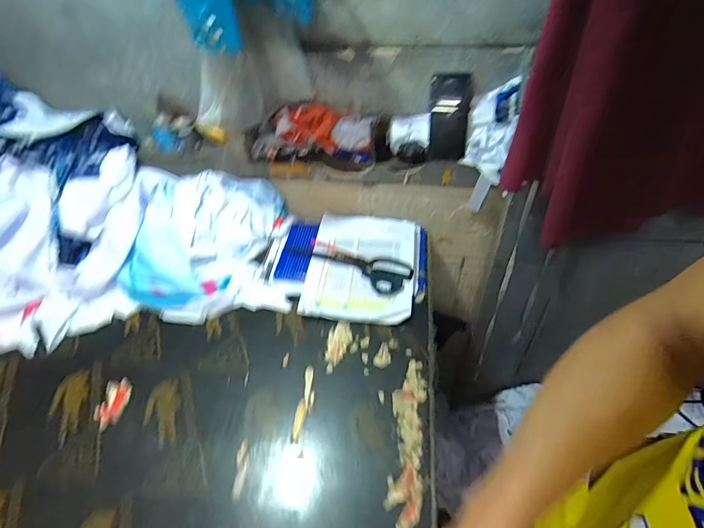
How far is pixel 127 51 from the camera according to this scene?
0.795m

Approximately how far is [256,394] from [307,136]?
55.2 cm

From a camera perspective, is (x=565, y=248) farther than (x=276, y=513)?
Yes

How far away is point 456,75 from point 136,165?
0.693 meters

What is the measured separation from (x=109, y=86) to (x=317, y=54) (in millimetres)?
448

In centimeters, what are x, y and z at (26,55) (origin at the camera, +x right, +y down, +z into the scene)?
(-69.3, -44.5, 85.3)

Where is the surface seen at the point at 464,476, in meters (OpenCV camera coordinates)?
(0.329, 0.621, 1.173)

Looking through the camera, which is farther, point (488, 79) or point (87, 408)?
point (488, 79)

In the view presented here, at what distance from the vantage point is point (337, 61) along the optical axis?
798mm

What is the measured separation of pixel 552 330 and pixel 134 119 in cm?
113.4

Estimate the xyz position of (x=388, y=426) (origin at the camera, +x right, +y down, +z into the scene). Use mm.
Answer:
(56, 250, 617)

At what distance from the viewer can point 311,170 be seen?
87.4cm

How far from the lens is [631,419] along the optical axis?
0.329 metres

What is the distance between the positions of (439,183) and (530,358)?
1.946ft

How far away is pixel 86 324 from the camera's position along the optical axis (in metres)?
0.784

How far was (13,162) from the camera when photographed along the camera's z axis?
0.807 meters

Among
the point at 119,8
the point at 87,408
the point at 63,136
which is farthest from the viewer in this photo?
the point at 63,136

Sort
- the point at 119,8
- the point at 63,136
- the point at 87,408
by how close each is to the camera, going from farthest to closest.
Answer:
1. the point at 63,136
2. the point at 119,8
3. the point at 87,408

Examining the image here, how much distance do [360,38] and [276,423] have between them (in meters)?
0.700

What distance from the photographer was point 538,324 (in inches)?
41.18

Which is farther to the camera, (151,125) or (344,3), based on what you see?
(151,125)

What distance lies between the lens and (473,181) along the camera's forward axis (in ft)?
2.800

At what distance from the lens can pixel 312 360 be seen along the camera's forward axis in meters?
0.703
